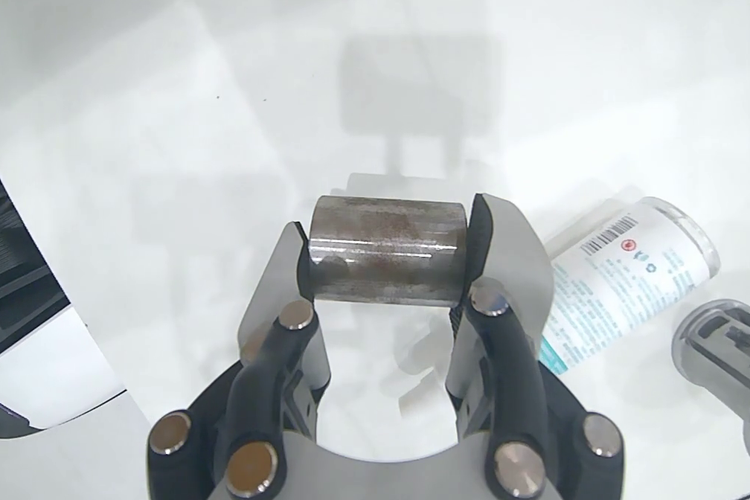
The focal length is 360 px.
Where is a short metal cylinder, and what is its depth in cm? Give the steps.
Position in the image: (388, 260)
Opposite edges: (383, 302), (390, 199)
Size in the image = sqrt((390 - 383)^2 + (302 - 199)^2) = 103 px
Actual size ≈ 3.3 cm
Depth = focal length * actual size / size in the image = 360 * 3.3 / 103 = 11.5 cm
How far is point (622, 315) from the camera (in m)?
0.13
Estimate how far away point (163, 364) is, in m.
0.19
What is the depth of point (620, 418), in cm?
17.8
